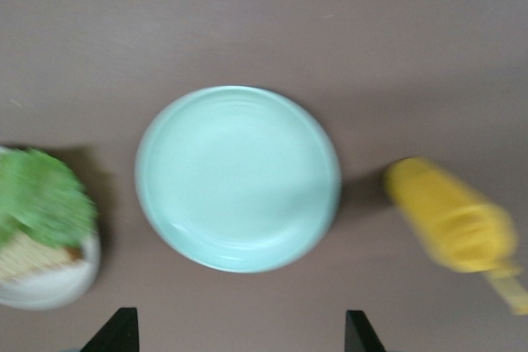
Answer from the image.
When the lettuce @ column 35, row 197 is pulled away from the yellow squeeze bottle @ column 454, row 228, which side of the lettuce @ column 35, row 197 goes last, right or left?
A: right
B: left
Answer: A
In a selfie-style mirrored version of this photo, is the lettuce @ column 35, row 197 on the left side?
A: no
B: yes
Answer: A
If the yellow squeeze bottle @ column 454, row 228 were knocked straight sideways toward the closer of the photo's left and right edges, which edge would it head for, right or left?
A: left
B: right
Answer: B
